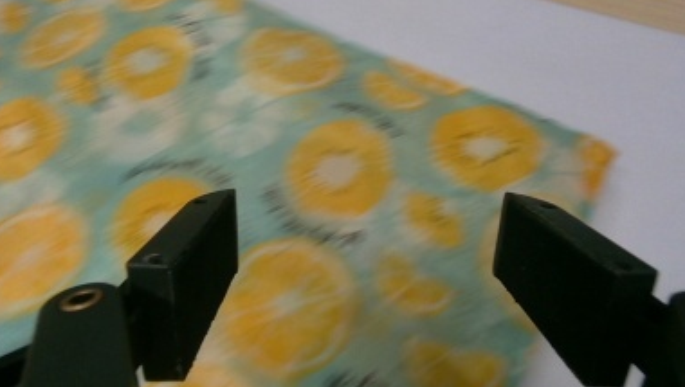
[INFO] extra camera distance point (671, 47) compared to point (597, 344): 15.9cm.
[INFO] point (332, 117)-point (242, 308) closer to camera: Point (242, 308).
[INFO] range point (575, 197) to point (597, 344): 12.3cm.
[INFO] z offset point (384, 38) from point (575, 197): 6.4cm.
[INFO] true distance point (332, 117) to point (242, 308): 10.2cm.
